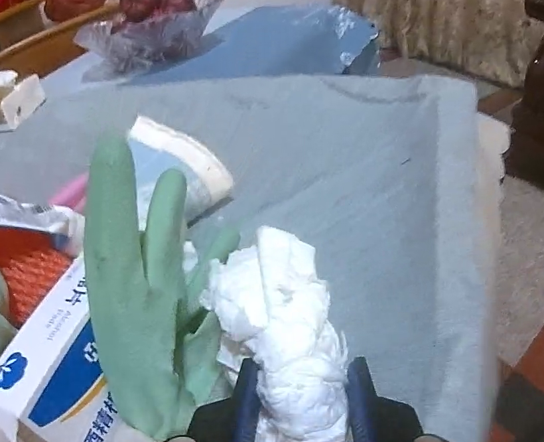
the spot at column 416, row 360 camera distance (centimeters): 15.6
camera-to-spot at column 521, row 283 distance (centimeters): 79.8
further back: the spot at column 298, row 201 or the spot at column 433, row 227: spot at column 298, row 201
the spot at column 131, row 109 depth estimate (centimeters): 44.5
closest to lens, the spot at column 22, row 196 or the spot at column 298, row 334: spot at column 298, row 334
Euclidean the spot at column 298, row 201–the spot at column 131, row 109 (centimeters): 27.7
straight-line distance the spot at column 433, row 227 to the spot at column 298, row 334 (centimeters): 12.4
